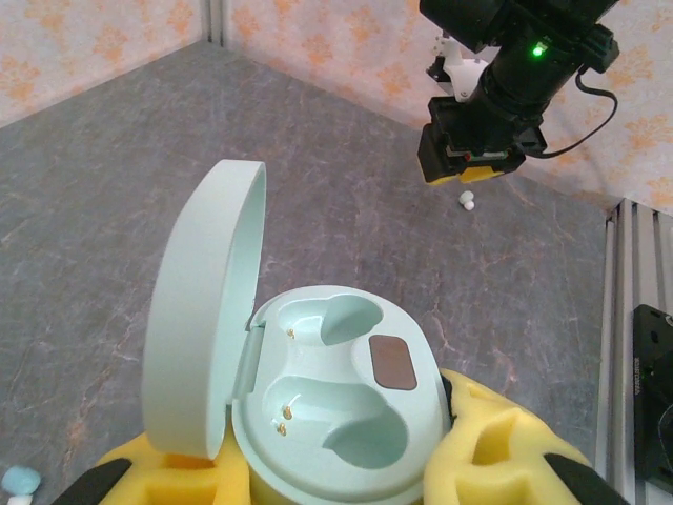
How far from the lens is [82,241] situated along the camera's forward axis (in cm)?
39.9

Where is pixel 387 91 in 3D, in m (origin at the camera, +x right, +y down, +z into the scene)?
(0.092, -0.266, 0.676)

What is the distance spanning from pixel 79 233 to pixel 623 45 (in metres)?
0.656

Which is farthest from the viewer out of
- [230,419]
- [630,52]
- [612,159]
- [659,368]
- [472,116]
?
[612,159]

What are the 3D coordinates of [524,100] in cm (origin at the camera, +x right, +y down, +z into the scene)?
(14.9, -11.8, 31.7)

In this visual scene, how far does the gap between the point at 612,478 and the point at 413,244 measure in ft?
0.901

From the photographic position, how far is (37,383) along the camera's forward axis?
0.309 m

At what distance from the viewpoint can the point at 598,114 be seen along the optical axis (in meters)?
0.557

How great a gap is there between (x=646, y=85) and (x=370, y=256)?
41.8cm

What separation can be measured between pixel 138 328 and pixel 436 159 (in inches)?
12.36

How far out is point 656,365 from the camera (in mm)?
396

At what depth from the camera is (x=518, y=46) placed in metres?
0.297

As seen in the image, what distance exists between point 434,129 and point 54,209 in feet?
1.271

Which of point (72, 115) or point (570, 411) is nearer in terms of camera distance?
point (570, 411)

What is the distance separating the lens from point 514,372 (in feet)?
1.262

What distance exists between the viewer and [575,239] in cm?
52.8

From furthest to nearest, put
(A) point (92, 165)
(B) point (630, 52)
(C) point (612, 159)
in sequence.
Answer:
(C) point (612, 159), (B) point (630, 52), (A) point (92, 165)

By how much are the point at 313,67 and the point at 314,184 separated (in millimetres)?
309

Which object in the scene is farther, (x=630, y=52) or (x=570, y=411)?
(x=630, y=52)

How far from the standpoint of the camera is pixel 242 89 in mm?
628

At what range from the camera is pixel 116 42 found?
0.589 m

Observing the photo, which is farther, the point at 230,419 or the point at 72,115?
the point at 72,115

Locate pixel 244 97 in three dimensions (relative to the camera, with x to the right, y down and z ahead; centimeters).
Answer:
(-13.0, -23.3, 61.6)
